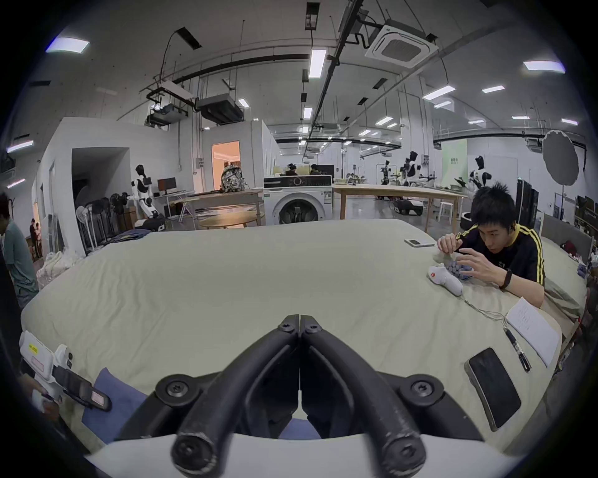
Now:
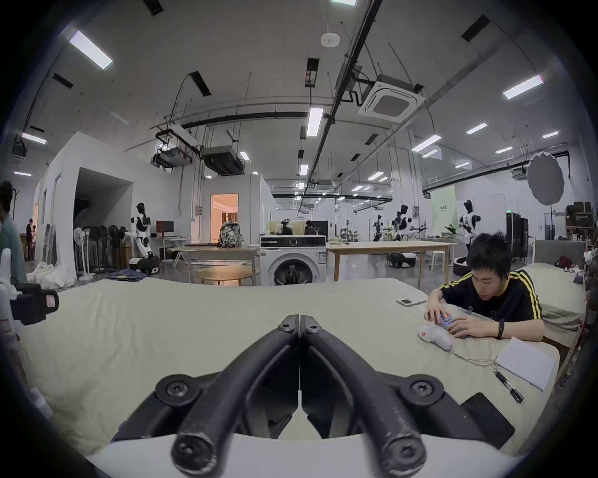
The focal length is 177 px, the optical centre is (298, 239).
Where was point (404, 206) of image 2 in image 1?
[413, 153]
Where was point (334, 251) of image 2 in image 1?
[340, 191]
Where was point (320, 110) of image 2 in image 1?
[323, 52]
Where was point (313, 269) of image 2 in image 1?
[318, 210]
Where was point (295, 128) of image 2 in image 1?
[296, 71]
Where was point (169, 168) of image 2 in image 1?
[165, 125]
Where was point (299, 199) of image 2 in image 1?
[304, 143]
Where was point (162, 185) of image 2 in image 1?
[160, 144]
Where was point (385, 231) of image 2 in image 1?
[393, 178]
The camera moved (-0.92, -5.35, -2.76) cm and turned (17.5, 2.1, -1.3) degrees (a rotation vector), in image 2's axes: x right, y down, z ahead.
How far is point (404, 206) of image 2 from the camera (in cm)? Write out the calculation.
In image 1: (413, 153)
Lens distortion: too large to triangulate
Estimated depth ≈ 382.9 cm
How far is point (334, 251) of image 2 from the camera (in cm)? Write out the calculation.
In image 1: (340, 191)
Lens distortion: small
Without the rotation = (340, 191) rotated by (-17.5, -2.1, 1.3) degrees = (332, 247)
Parallax in y = 247 - 251 = -4 px, too small to triangulate
Estimated depth ≈ 155.4 cm
